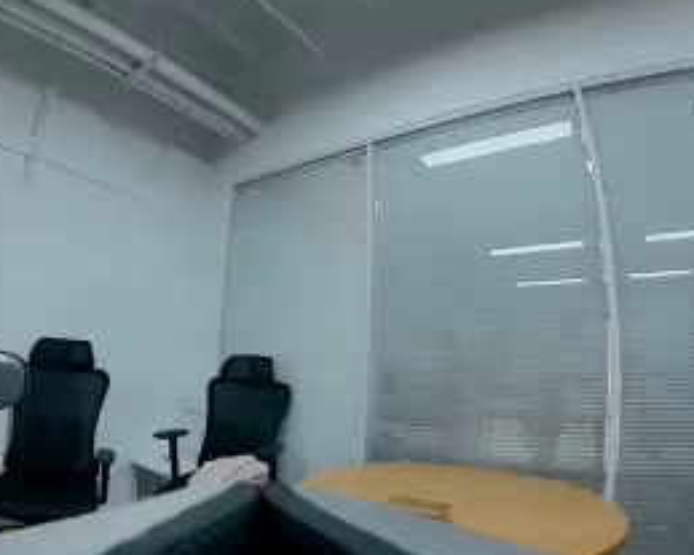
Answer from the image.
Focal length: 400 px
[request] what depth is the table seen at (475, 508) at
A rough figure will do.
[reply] 113 centimeters
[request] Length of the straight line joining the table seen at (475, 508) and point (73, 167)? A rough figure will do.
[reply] 266 centimeters
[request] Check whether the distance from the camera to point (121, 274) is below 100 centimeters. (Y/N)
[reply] N
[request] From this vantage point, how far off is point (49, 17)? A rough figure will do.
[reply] 157 centimeters
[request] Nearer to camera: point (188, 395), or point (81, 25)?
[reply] point (81, 25)
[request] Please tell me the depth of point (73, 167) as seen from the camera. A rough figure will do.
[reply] 208 centimeters
